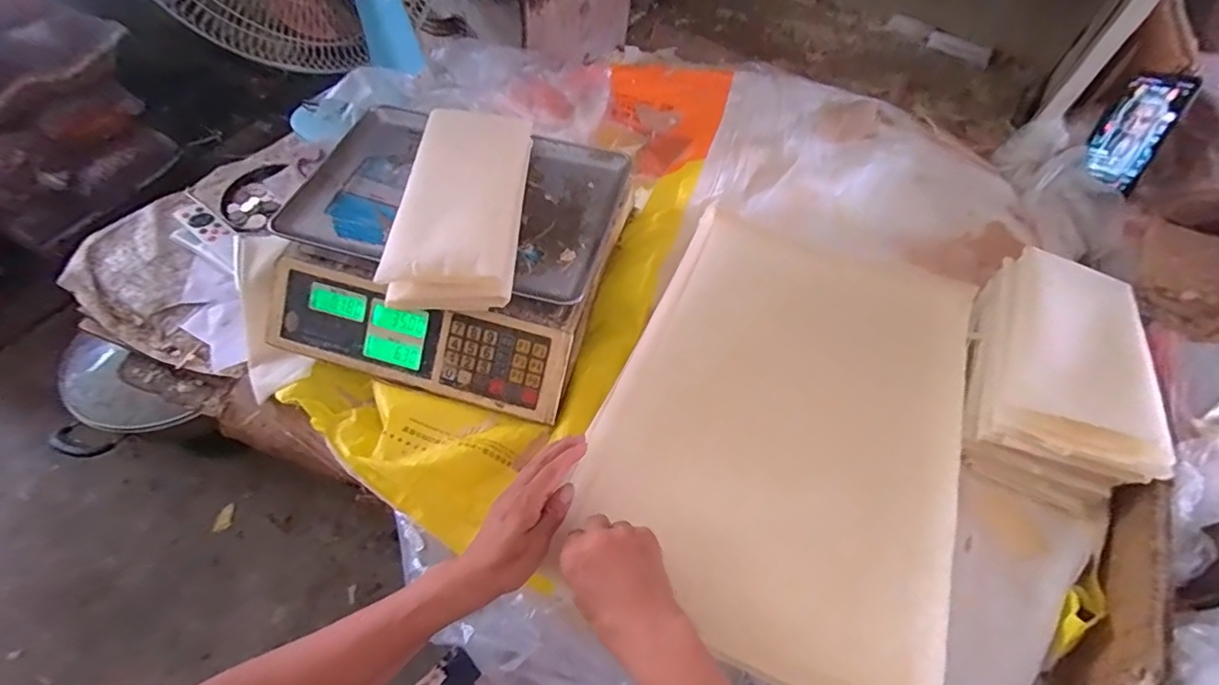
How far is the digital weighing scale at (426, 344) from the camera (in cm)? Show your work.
Opposite edges: (269, 223), (587, 315)
Actual span across the line of sight: about 37.5 cm
Span in the image = sqrt((587 - 269)^2 + (315 - 223)^2) = 331 px
Focal length: about 520 px
Distance from the camera = focal length * actual span / span in the image = 520 * 37.5 / 331 = 58.9 cm
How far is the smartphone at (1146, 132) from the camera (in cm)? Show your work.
Opposite edges: (1176, 73), (1103, 183)
Actual span across the line of sight: about 17.6 cm
Span in the image = sqrt((1176 - 1103)^2 + (183 - 73)^2) = 132 px
Distance from the camera = focal length * actual span / span in the image = 520 * 17.6 / 132 = 69.3 cm
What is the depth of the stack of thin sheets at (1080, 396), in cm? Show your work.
Opposite edges: (1069, 260), (1069, 511)
Actual span across the line of sight: about 25.6 cm
Span in the image = 511 - 260 = 251 px
Distance from the camera = focal length * actual span / span in the image = 520 * 25.6 / 251 = 53.0 cm
